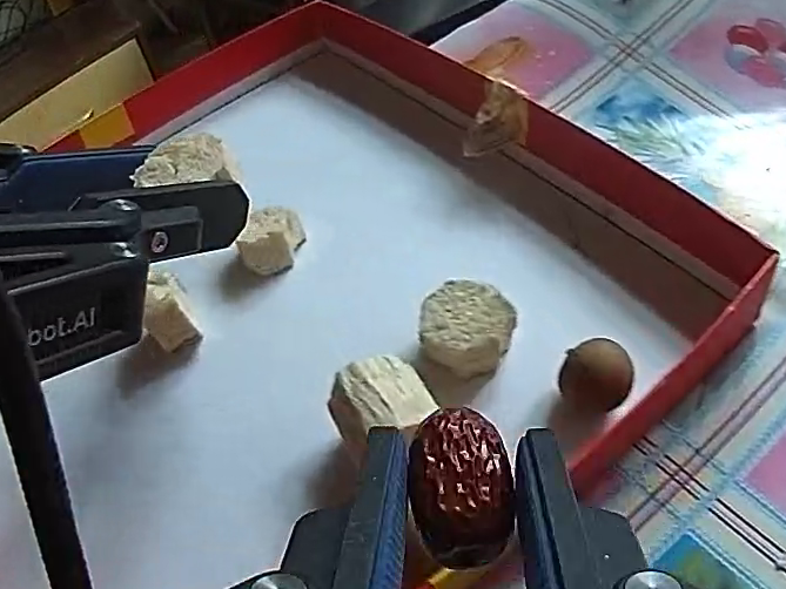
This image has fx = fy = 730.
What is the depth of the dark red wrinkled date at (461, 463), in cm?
12.7
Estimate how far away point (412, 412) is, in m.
0.18
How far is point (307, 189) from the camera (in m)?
0.28
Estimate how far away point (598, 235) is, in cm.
25.0
